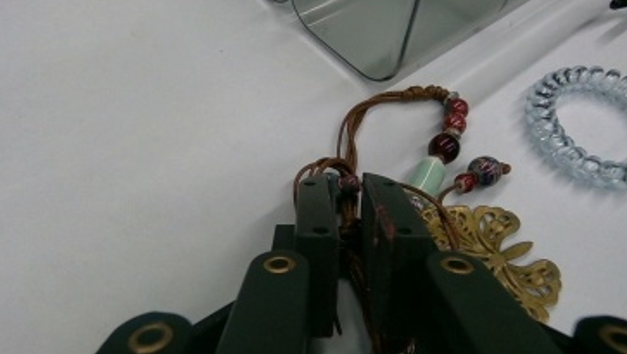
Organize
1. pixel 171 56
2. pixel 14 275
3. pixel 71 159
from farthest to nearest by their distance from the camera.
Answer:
pixel 171 56, pixel 71 159, pixel 14 275

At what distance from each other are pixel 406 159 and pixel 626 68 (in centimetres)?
10.6

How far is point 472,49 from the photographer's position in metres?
0.156

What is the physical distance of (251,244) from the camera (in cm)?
10.9

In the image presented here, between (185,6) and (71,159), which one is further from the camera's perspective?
(185,6)

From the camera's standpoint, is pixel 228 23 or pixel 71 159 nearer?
pixel 71 159

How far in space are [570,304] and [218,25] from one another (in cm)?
16.0

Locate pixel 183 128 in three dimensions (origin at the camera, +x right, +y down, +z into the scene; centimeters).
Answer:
(-4.5, -1.7, 13.0)

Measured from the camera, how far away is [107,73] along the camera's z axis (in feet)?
0.469

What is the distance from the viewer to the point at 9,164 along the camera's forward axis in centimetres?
12.0

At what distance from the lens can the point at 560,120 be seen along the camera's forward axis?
13.6cm

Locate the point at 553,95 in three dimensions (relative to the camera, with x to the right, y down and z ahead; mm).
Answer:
(87, -29, 136)

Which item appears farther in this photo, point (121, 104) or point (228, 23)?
point (228, 23)

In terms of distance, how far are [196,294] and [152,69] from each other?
91 millimetres

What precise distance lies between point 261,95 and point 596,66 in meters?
0.135

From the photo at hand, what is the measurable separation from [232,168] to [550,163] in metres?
0.106

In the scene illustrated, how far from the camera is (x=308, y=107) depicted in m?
0.136

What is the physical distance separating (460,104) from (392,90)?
0.081 feet

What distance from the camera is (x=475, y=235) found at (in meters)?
0.110

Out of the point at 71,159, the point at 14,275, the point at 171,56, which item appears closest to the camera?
the point at 14,275

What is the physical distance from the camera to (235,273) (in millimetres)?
104

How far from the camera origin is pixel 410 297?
0.247ft

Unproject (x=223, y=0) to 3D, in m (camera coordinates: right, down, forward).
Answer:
(-0.040, -0.079, 0.168)
